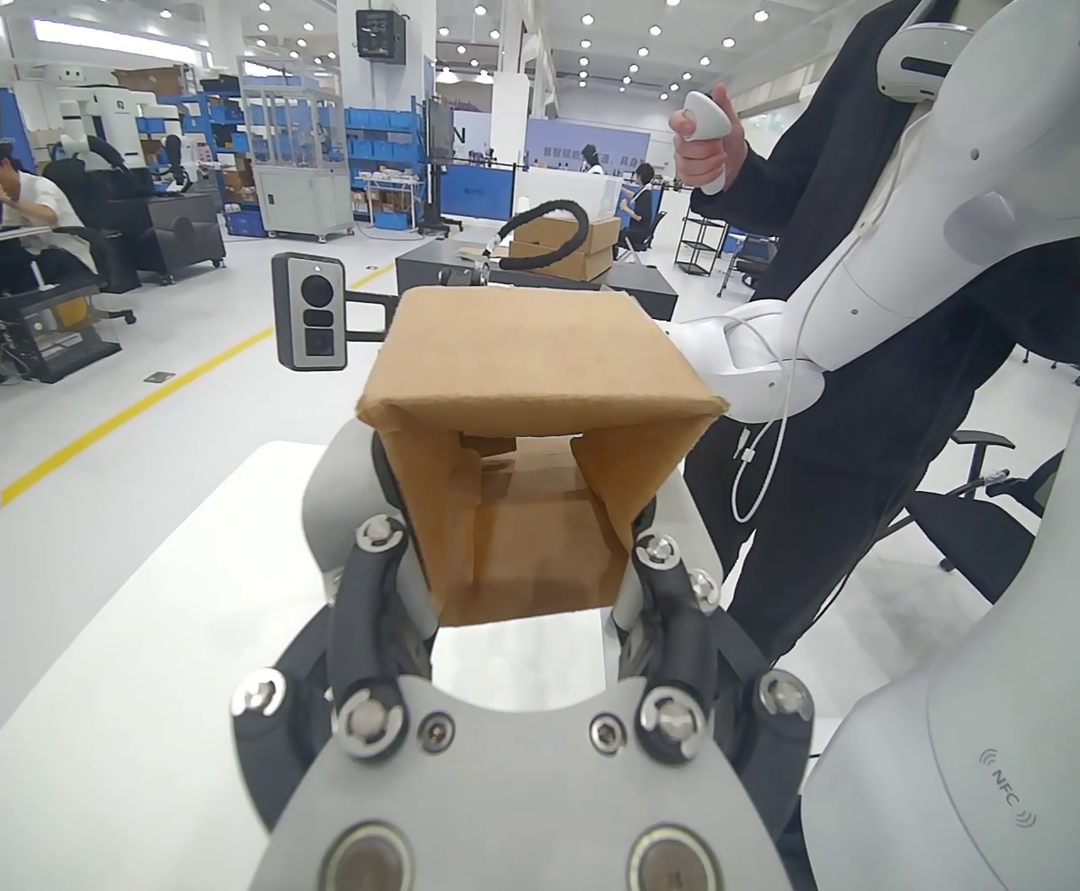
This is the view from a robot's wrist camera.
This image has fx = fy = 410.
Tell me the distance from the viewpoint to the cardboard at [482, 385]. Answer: 0.082m
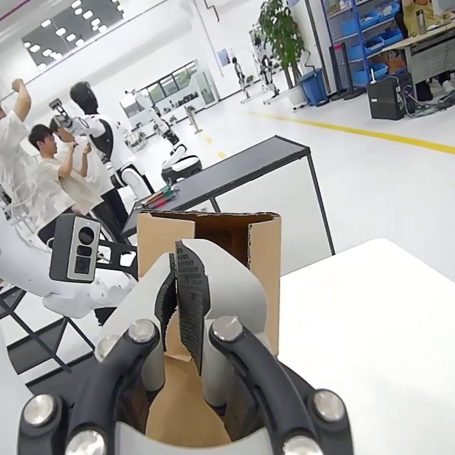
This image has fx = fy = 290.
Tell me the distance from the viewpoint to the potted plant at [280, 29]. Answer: 4.356m
